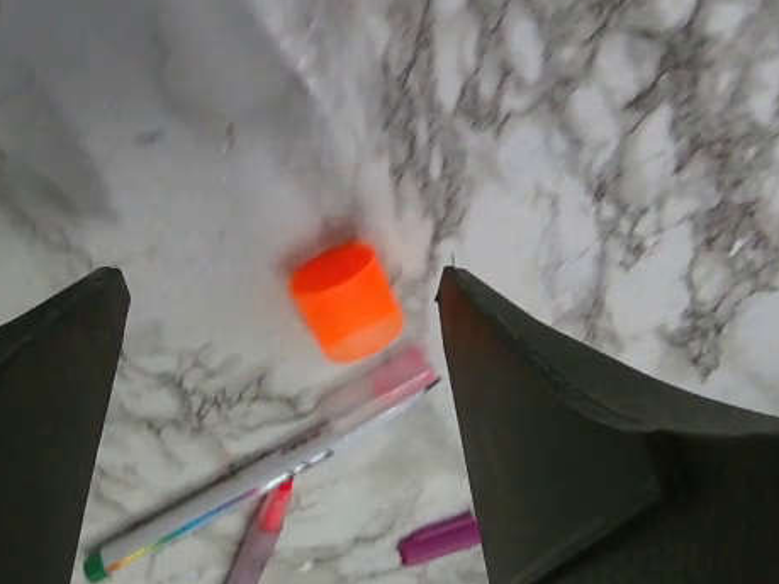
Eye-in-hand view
If the magenta cap at <455, 533> slid a bit rightward in the camera's view, would the room between it and the gripper become smaller or larger?
larger
In a nearest-first ordering of the magenta cap at <455, 533> and the orange cap at <343, 296> by distance from the camera, would placing the orange cap at <343, 296> second be wrong or correct?
wrong
